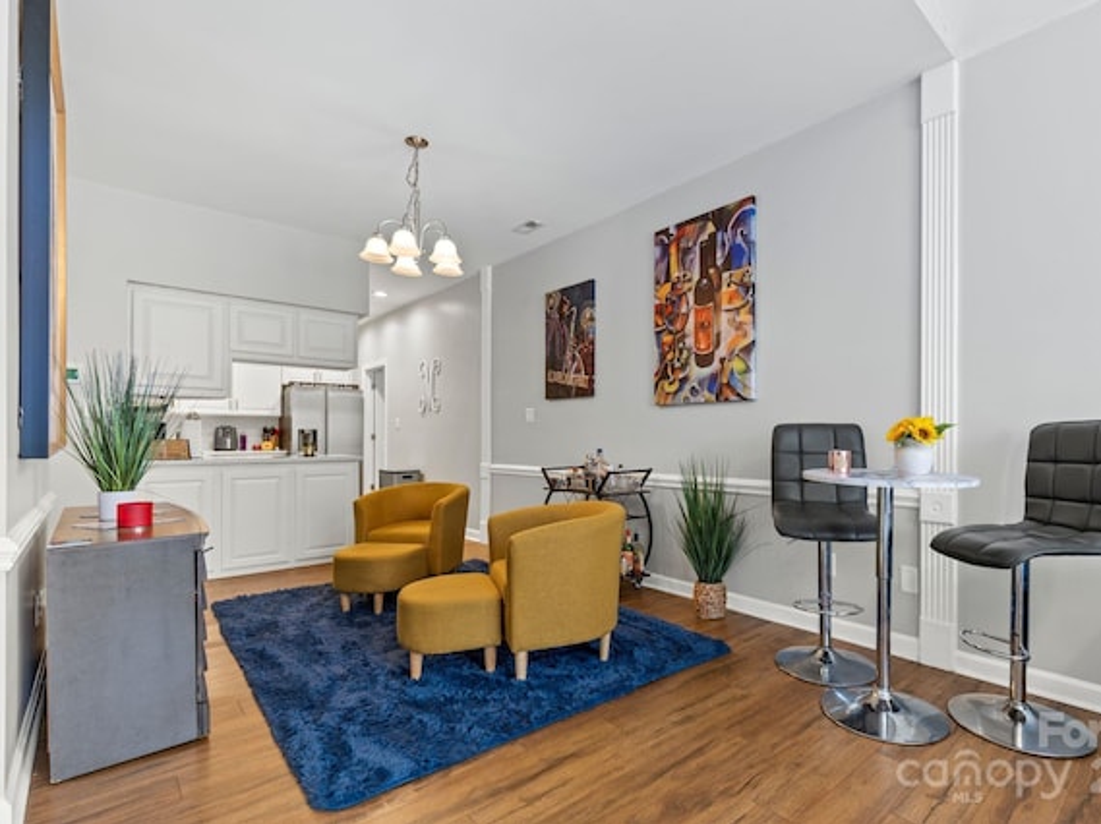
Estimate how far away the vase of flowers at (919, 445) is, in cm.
220.1
